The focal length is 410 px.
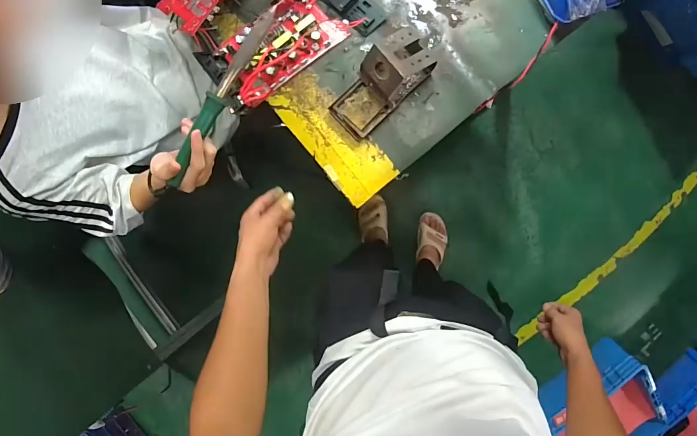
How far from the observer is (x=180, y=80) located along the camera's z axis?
0.734m

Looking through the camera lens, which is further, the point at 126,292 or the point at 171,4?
the point at 126,292

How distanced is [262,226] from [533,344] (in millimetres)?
1181

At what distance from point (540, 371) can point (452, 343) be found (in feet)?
3.227

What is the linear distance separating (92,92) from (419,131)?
545 mm

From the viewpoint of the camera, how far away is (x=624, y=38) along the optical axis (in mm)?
1168

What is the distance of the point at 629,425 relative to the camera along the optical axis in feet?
3.805

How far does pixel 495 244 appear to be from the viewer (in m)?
1.341

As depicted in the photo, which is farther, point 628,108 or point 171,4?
point 628,108

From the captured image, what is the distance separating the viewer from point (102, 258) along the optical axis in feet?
4.335

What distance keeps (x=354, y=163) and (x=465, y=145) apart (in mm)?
796

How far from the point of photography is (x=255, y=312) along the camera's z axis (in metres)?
0.500

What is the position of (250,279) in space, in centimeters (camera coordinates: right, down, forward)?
(-12.8, 8.1, 51.6)

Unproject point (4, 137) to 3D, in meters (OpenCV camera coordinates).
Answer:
(-0.471, -0.115, 0.400)

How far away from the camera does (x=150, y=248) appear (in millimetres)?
1402

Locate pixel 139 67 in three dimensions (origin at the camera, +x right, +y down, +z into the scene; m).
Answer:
(-0.396, -0.293, 0.664)

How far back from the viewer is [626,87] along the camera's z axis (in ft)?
3.879

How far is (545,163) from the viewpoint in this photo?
4.140 feet

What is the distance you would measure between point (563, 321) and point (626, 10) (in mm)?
1362

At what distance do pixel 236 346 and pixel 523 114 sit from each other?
1.189 m
